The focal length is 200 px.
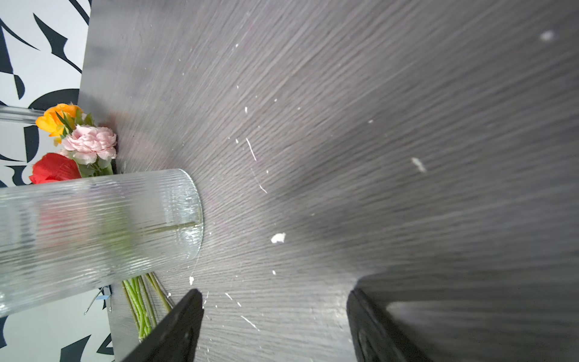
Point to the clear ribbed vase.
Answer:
(93,225)

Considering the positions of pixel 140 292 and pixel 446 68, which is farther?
pixel 140 292

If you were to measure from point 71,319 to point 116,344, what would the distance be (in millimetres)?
166

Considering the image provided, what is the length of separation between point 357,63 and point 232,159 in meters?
0.097

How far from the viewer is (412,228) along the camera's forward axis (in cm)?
7.8

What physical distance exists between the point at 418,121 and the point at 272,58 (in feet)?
0.274

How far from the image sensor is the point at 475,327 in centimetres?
6.8

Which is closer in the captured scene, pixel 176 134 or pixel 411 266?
pixel 411 266

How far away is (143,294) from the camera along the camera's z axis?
30.3 cm

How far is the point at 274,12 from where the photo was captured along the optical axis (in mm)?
113

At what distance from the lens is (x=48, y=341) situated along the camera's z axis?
0.524 metres

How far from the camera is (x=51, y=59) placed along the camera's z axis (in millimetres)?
500

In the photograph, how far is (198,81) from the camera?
0.169 m

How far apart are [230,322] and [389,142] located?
0.561 ft

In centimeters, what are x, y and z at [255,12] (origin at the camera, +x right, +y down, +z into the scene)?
(-1.4, -9.6, 12.2)

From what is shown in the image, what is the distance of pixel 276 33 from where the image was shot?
11.4 cm

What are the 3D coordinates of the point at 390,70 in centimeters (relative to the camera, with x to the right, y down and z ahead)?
(4.3, -4.1, 7.9)

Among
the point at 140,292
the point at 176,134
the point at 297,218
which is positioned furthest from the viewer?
the point at 140,292
